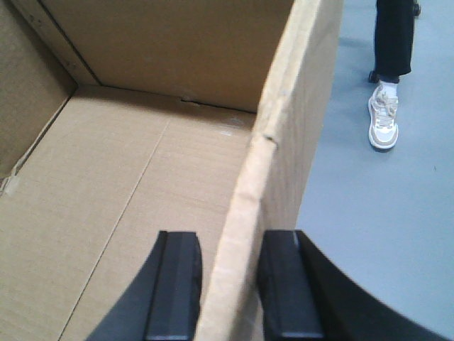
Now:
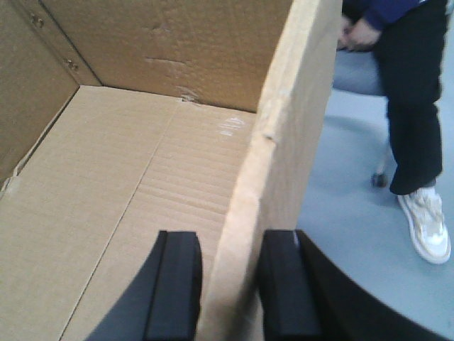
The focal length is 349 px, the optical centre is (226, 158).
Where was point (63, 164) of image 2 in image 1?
[60, 164]
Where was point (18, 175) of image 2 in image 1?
[16, 174]
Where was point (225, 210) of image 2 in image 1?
[225, 209]
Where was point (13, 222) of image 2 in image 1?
[10, 222]
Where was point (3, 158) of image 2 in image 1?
out of view
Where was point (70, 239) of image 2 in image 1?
[67, 240]
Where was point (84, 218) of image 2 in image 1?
[82, 219]
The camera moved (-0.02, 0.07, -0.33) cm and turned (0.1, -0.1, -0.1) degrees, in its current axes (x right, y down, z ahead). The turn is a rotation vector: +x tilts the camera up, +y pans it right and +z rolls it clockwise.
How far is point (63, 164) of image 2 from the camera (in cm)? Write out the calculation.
In image 1: (60, 164)
Lens distortion: small
Corrected for the turn = (60, 164) rotated by (-0.1, 0.1, 0.1) degrees = (61, 164)
Shift in x = 61 - 63 = -2 px, too small to triangulate
Depth ~ 34.9 cm
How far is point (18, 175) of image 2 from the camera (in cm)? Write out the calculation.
In image 1: (16, 174)
Lens distortion: small
Corrected for the turn = (16, 174) rotated by (-0.1, 0.1, 0.1) degrees = (17, 174)
Shift in x = 17 - 18 = -1 px, too small to triangulate
Depth ~ 36.6 cm
